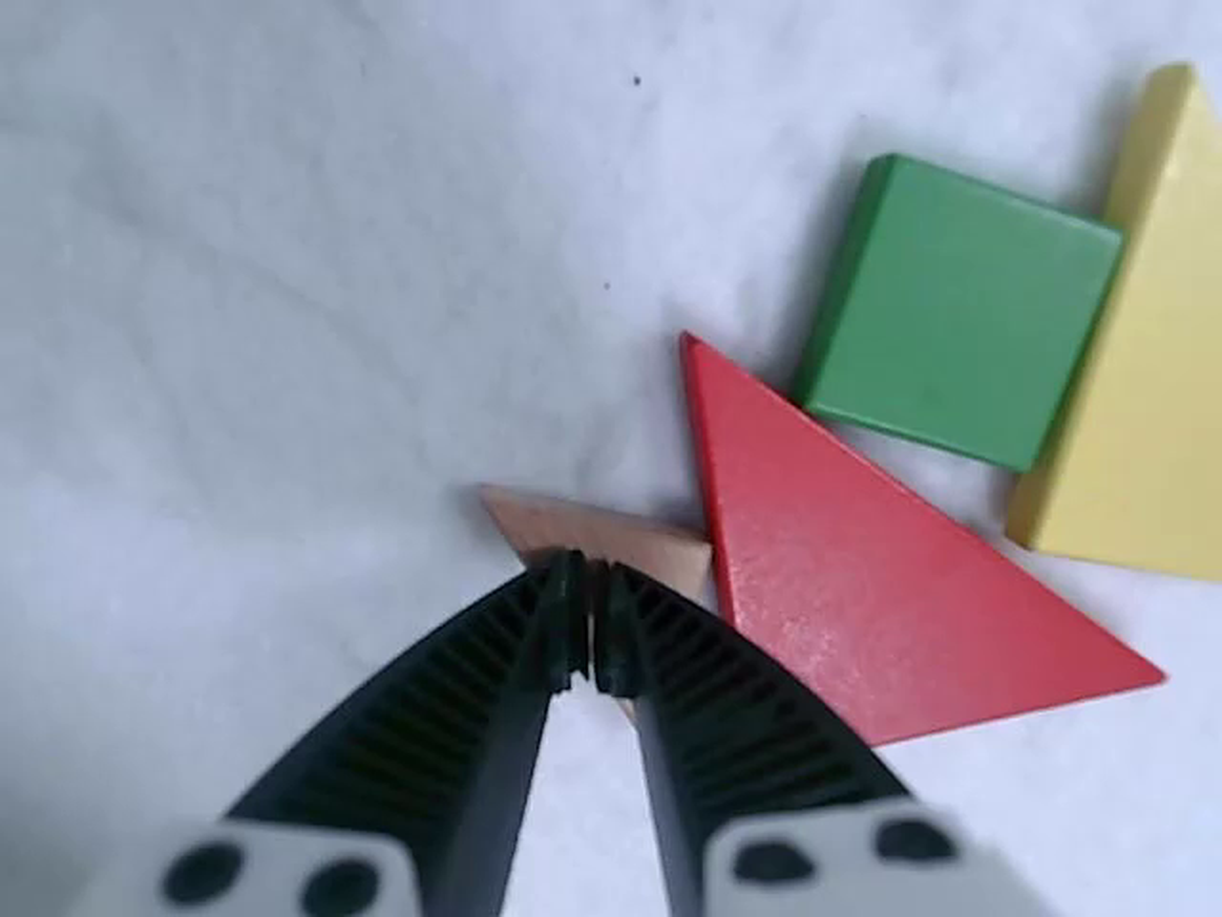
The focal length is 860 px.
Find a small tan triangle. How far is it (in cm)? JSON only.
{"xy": [611, 537], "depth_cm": 12.3}
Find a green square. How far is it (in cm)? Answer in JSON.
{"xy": [955, 308], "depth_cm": 11.4}
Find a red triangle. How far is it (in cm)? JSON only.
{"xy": [860, 554], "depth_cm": 12.5}
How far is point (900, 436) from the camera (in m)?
0.119
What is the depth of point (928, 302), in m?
0.114
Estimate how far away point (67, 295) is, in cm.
11.5
